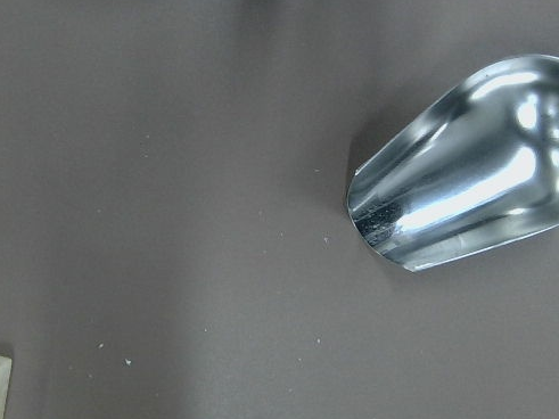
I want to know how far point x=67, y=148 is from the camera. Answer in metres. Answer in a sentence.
Seen from the camera, point x=67, y=148 lies at a depth of 0.310 m.
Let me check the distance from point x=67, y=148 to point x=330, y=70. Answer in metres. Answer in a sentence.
Point x=330, y=70 lies at a distance from point x=67, y=148 of about 0.166 m.
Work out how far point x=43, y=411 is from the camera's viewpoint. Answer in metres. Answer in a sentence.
In camera coordinates, point x=43, y=411 has a depth of 0.318 m.
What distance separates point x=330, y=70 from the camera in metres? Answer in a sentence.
The camera sees point x=330, y=70 at a depth of 0.318 m.
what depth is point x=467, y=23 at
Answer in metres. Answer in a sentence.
The distance from the camera to point x=467, y=23 comes out to 0.321 m.
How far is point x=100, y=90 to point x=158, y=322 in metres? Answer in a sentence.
Going straight from point x=100, y=90 to point x=158, y=322 covers 0.145 m.
